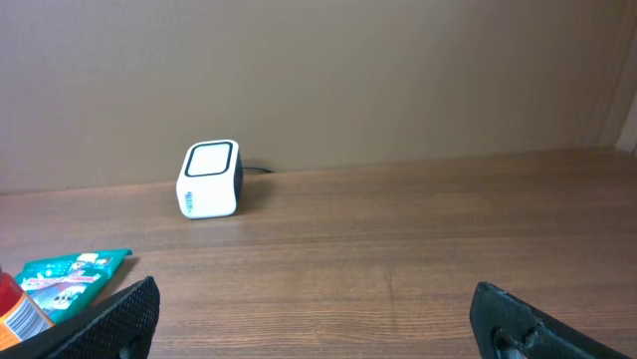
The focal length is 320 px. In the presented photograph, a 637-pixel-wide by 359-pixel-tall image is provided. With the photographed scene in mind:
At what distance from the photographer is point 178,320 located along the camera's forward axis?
0.328 m

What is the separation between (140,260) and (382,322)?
0.320m

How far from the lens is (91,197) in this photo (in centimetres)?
61.8

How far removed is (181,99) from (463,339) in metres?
0.557

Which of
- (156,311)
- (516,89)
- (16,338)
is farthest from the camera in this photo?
(516,89)

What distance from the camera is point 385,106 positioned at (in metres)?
0.585

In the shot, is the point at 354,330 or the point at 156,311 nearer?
the point at 156,311

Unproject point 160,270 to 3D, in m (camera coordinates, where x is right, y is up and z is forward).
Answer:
(-0.193, -0.115, 0.402)

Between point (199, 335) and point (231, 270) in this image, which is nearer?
point (199, 335)

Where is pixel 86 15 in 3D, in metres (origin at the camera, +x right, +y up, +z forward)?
(-0.374, 0.266, 0.522)

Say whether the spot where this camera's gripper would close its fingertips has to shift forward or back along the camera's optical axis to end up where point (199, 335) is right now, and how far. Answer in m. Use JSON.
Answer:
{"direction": "forward", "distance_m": 0.215}

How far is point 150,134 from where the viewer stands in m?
0.612

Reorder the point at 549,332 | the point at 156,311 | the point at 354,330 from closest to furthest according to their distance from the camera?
the point at 549,332
the point at 156,311
the point at 354,330

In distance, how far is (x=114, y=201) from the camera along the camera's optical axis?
590 mm

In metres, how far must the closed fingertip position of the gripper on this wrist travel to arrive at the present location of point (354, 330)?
0.234

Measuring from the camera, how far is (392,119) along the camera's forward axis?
0.595m

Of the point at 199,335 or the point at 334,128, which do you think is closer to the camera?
the point at 199,335

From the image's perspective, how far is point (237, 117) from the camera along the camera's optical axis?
0.597 meters

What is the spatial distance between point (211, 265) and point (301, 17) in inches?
15.82

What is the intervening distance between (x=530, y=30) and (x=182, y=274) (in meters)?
0.643

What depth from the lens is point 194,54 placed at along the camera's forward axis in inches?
21.56

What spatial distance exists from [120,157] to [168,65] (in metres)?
0.216

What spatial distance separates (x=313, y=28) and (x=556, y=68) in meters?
0.426

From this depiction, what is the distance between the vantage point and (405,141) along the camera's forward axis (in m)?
0.614

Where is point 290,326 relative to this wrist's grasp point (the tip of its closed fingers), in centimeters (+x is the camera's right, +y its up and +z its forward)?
(-2.4, -10.7, 21.5)

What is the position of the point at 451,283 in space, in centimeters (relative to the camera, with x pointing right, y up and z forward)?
(14.4, -11.1, 34.0)

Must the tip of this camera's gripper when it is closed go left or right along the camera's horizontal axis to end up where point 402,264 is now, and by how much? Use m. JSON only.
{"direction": "right", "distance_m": 0.101}
